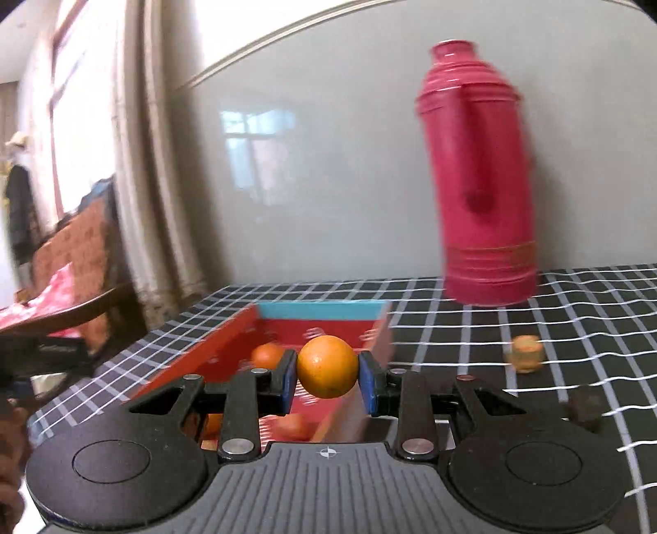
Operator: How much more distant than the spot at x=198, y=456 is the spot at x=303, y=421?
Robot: ~16.8 cm
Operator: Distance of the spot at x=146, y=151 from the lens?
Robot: ~58.7 cm
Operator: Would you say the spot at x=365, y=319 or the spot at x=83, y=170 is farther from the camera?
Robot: the spot at x=83, y=170
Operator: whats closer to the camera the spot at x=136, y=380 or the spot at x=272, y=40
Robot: the spot at x=136, y=380
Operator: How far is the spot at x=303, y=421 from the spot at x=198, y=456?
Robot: ~18.3 cm
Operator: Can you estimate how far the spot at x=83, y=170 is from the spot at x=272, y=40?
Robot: ~129.4 cm
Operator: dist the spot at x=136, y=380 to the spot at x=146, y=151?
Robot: ~54.1 cm
